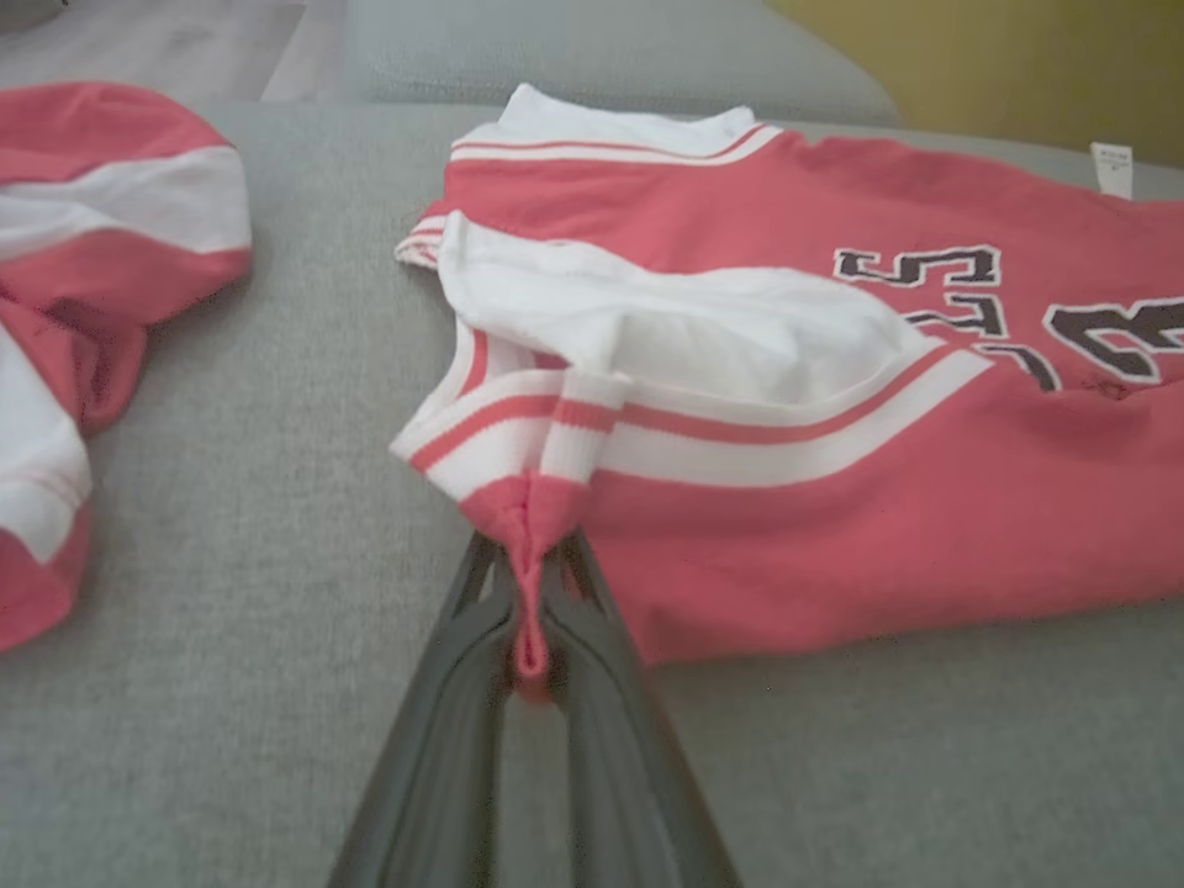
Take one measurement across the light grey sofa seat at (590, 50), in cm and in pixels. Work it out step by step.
True size ≈ 53.8 cm
Edge pixels: (347, 39), (855, 64)
Apparent size = √((855 - 347)² + (64 - 39)²) = 509 px
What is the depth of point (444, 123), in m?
0.32
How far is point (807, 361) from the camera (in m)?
0.16
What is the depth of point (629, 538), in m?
0.13
